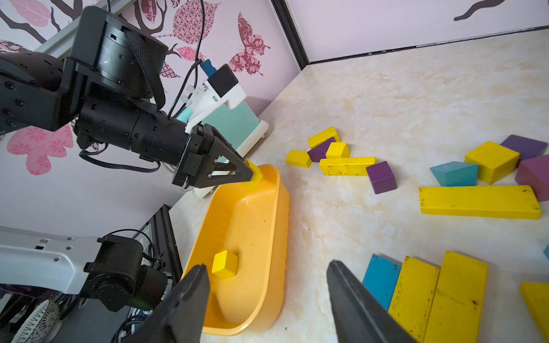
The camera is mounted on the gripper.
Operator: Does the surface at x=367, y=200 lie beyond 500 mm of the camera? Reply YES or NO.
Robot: NO
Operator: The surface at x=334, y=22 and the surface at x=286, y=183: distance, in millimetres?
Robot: ~508 mm
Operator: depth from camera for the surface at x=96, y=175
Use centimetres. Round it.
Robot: ~55 cm
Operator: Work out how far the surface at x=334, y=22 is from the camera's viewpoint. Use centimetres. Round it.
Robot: ~59 cm
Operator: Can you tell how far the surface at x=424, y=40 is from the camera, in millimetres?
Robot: ~463 mm
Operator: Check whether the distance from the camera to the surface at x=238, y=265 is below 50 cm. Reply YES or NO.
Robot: YES
